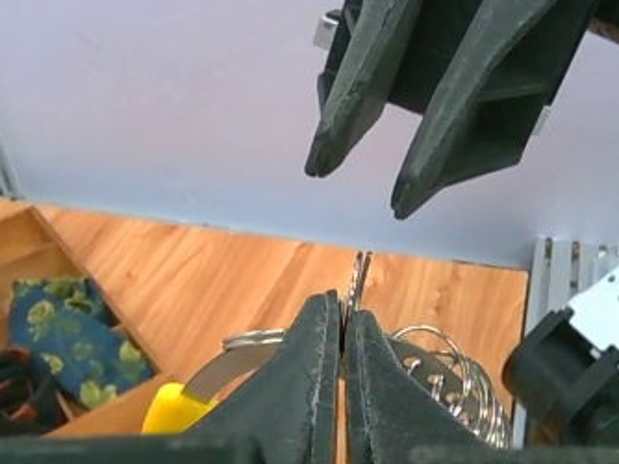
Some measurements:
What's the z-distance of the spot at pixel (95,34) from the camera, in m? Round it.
0.84 metres.
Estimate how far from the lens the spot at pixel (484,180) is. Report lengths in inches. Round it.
32 inches.
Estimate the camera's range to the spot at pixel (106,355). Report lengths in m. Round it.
0.67 metres.
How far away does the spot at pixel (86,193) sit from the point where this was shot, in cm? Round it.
99 centimetres.
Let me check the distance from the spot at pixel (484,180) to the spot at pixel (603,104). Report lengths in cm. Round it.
15 centimetres.
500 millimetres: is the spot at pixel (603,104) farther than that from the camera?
Yes.
